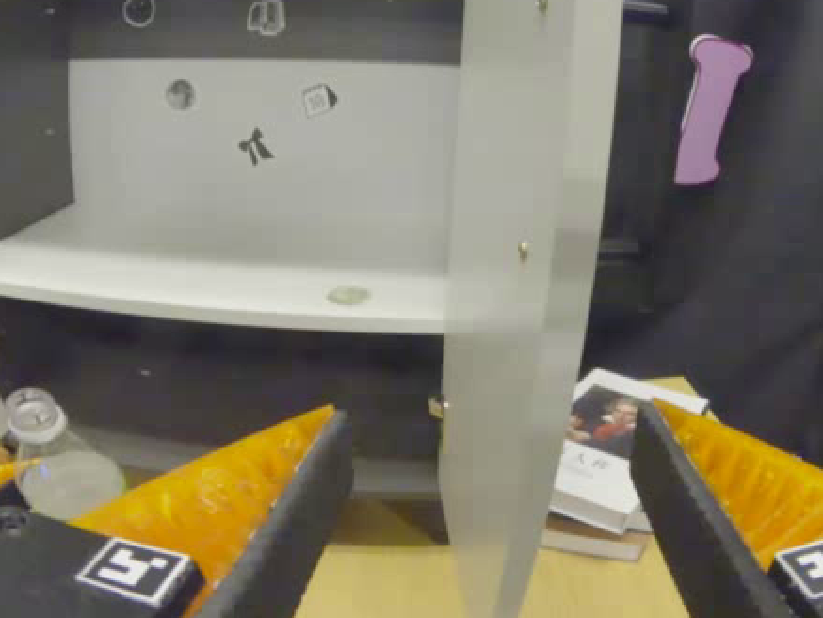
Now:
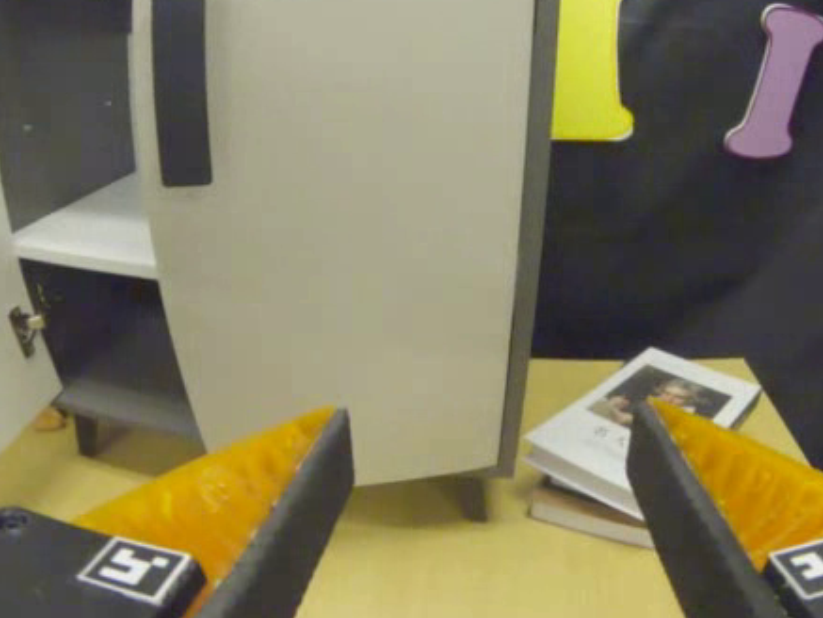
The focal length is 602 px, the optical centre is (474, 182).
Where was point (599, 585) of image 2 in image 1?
[575, 599]
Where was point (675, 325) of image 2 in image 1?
[614, 347]
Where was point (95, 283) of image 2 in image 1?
[39, 317]
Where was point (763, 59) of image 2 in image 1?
[691, 89]
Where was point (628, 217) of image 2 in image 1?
hidden
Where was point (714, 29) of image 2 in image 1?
[644, 60]
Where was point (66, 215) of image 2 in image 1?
[11, 247]
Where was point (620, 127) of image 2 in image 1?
hidden
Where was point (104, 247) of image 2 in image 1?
[54, 278]
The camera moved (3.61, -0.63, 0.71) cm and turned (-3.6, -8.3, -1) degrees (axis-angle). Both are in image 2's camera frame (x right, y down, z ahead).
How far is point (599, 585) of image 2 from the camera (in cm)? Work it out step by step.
Match in image 1: (575, 599)
Lens distortion: too large to triangulate
Estimated depth ≈ 48.2 cm
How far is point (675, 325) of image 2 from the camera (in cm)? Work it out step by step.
Match in image 1: (614, 347)
Lens distortion: too large to triangulate
Estimated depth ≈ 106.7 cm
